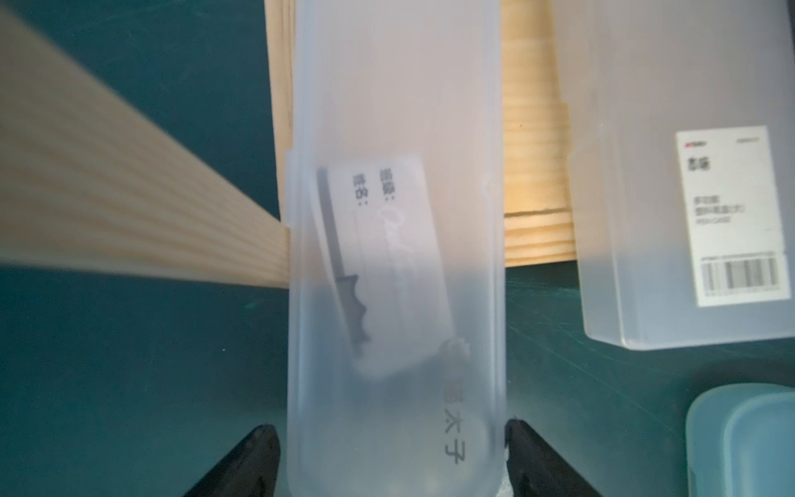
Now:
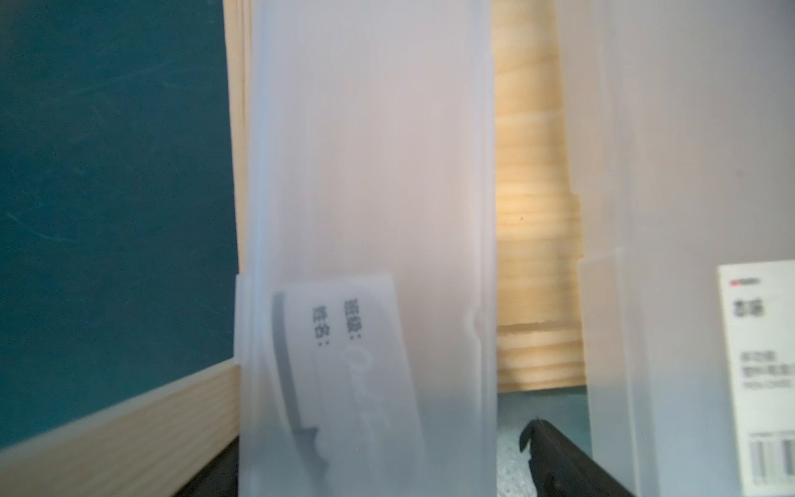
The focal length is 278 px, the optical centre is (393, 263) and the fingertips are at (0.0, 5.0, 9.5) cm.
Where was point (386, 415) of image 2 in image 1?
[415, 264]
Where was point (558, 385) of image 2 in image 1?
[554, 260]
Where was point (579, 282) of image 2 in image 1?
[569, 174]
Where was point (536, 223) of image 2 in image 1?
[532, 130]
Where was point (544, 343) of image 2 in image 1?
[542, 224]
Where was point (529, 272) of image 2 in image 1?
[528, 169]
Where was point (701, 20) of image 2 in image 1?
out of view
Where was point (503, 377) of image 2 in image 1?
[508, 251]
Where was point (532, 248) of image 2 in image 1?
[530, 150]
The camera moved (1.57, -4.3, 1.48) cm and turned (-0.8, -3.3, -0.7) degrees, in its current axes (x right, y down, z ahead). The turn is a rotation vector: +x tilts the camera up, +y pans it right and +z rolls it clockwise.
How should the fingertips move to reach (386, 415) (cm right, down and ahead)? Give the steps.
In image 1: (415, 264)
Lens distortion: small
Without the rotation = (415, 264) rotated by (0.8, 3.3, 0.7) degrees = (431, 260)
Shift in y = 260 - 415 = -155 px
Pixels from centre = 260 - 263 = -3 px
Depth = (focal length * move down - pixels from centre * move ahead) / shift = (278 * (-4.3) - (-3) * 1.48) / (-155) = (-1195.4 - (-4.44)) / (-155) = -1190.96 / (-155) = 7.7 cm
Right of the camera ≈ -0.2 cm
Down from the camera ≈ 3.9 cm
Offset = (right, down, depth) - fingertips = (-0.2, 3.9, 7.7) - (0.0, 5.0, 9.5) = (-0.2, -1.1, -1.8) cm
Would closing now pinch that exact spot? no
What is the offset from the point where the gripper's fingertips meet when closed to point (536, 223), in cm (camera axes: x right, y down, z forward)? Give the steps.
In image 1: (532, 130)
Lens distortion: small
Without the rotation = (532, 130) rotated by (0.8, 3.3, 0.7) degrees = (555, 123)
Shift in y = 123 - 223 = -100 px
Pixels from centre = 123 - 263 = -140 px
Depth = (focal length * move down - pixels from centre * move ahead) / shift = (278 * (-4.3) - (-140) * 1.48) / (-100) = (-1195.4 - (-207.2)) / (-100) = -988.2 / (-100) = 9.9 cm
Right of the camera = (x - centre x) * depth / focal length = (536 - 393) * 9.9 / 278 = 5.1 cm
Down from the camera = (y - centre y) * depth / focal length = (223 - 263) * 9.9 / 278 = -1.4 cm
Offset = (right, down, depth) - fingertips = (5.1, -1.4, 9.9) - (0.0, 5.0, 9.5) = (5.1, -6.4, 0.4) cm
Would closing now pinch that exact spot? no
